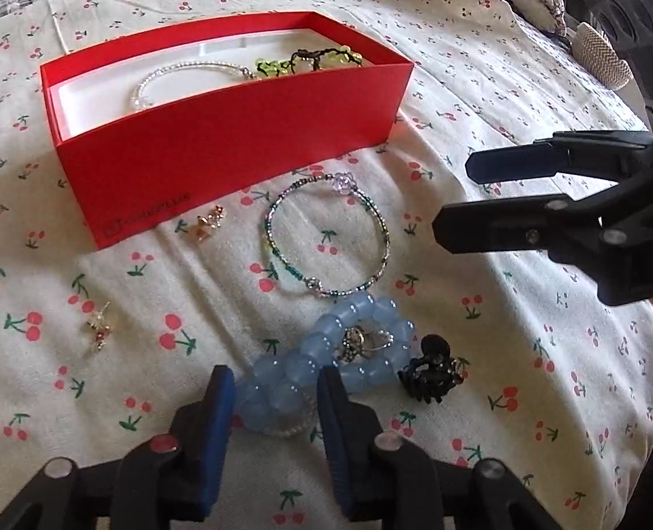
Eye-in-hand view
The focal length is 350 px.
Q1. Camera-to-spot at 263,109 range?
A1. about 13.5cm

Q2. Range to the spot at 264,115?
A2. about 13.8cm

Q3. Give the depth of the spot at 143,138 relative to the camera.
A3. about 10.7cm

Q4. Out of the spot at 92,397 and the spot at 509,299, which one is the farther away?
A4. the spot at 509,299

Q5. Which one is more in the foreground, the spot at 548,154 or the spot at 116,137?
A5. the spot at 116,137

